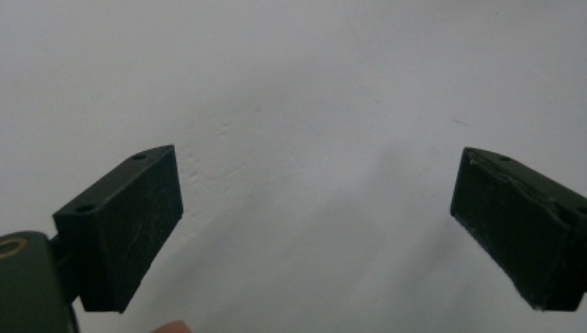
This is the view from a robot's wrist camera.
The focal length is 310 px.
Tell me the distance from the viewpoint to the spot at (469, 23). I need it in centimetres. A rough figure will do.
18 cm.
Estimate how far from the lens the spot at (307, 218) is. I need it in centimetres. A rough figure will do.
13 cm.
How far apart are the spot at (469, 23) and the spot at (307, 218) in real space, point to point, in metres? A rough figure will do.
0.15 m.
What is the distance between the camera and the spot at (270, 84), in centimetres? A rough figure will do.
16 cm.
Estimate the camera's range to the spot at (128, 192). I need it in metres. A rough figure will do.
0.07 m.
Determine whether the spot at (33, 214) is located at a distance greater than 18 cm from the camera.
Nope.
